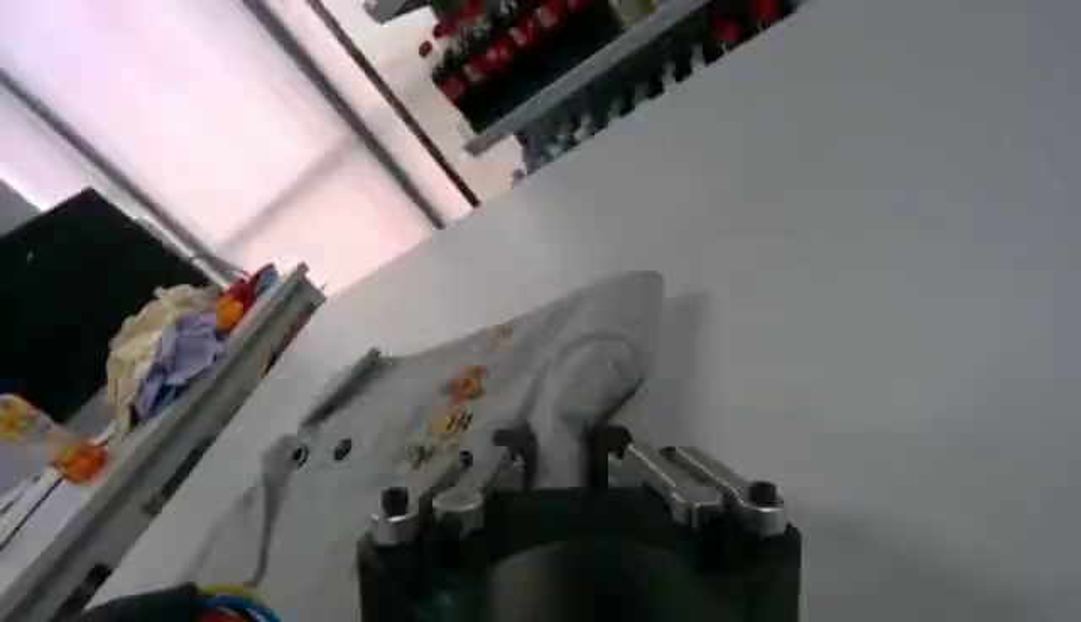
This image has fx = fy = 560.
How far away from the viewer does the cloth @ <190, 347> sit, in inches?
41.4

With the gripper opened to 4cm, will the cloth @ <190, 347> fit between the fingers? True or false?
False.

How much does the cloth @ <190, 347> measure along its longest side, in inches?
8.5

